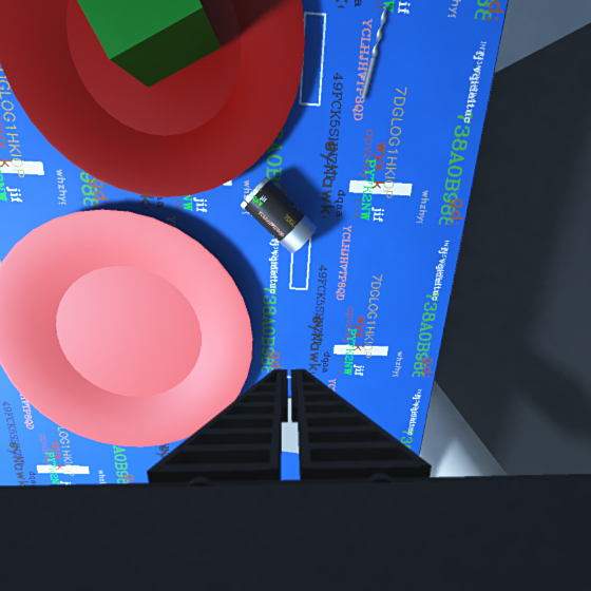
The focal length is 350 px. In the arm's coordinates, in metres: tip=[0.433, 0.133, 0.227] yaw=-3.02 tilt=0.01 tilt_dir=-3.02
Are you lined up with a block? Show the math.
Block: at (151, 35)
Where the gripper would land: (285, 257)
Offset right in the picture ≈ -0.081 m
Offset up in the picture ≈ 0.154 m
Picture right, in the arm's axes = (cos(yaw), sin(yaw)) = (cos(-3.02), sin(-3.02)) = (-0.993, -0.121)
Picture up, in the arm's axes = (-sin(yaw), cos(yaw)) = (0.121, -0.993)
Move = offset right × picture right + offset up × picture up = -0.081 × (-0.993, -0.121) + 0.154 × (0.121, -0.993) = (0.099, -0.143) m
Goal = tip + move = (0.433, 0.133) + (0.099, -0.143) = (0.532, -0.010) m
Length of the move = √(0.099² + (-0.143)²) = 0.174 m
Lined up (within 0.02 m)? 0.174 ≥ 0.02, so no
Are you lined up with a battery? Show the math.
Battery: at (279, 215)
Where the gripper would land: (285, 257)
Offset right in the picture ≈ -0.005 m
Offset up in the picture ≈ 0.041 m
Picture right, in the arm's axes = (cos(yaw), sin(yaw)) = (cos(-3.02), sin(-3.02)) = (-0.993, -0.121)
Picture up, in the arm's axes = (-sin(yaw), cos(yaw)) = (0.121, -0.993)
Move = offset right × picture right + offset up × picture up = -0.005 × (-0.993, -0.121) + 0.041 × (0.121, -0.993) = (0.010, -0.040) m
Goal = tip + move = (0.433, 0.133) + (0.010, -0.040) = (0.443, 0.093) m
Length of the move = √(0.010² + (-0.040)²) = 0.041 m
Lined up (within 0.02 m)? 0.041 ≥ 0.02, so no
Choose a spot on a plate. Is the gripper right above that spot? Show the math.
Plate: at (167, 117)
Where the gripper would land: (285, 257)
Offset right in the picture ≈ -0.096 m
Offset up in the picture ≈ 0.120 m
Picture right, in the arm's axes = (cos(yaw), sin(yaw)) = (cos(-3.02), sin(-3.02)) = (-0.993, -0.121)
Picture up, in the arm's axes = (-sin(yaw), cos(yaw)) = (0.121, -0.993)
Move = offset right × picture right + offset up × picture up = -0.096 × (-0.993, -0.121) + 0.120 × (0.121, -0.993) = (0.110, -0.108) m
Goal = tip + move = (0.433, 0.133) + (0.110, -0.108) = (0.543, 0.025) m
Length of the move = √(0.110² + (-0.108)²) = 0.154 m
Lined up (within 0.02 m)? 0.154 ≥ 0.02, so no
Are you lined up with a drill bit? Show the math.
Drill bit: at (374, 55)
Where the gripper would land: (285, 257)
Offset right in the picture ≈ 0.073 m
Offset up in the picture ≈ 0.164 m
Picture right, in the arm's axes = (cos(yaw), sin(yaw)) = (cos(-3.02), sin(-3.02)) = (-0.993, -0.121)
Picture up, in the arm's axes = (-sin(yaw), cos(yaw)) = (0.121, -0.993)
Move = offset right × picture right + offset up × picture up = 0.073 × (-0.993, -0.121) + 0.164 × (0.121, -0.993) = (-0.053, -0.172) m
Goal = tip + move = (0.433, 0.133) + (-0.053, -0.172) = (0.380, -0.039) m
Length of the move = √((-0.053)² + (-0.172)²) = 0.180 m
Lined up (within 0.02 m)? 0.180 ≥ 0.02, so no
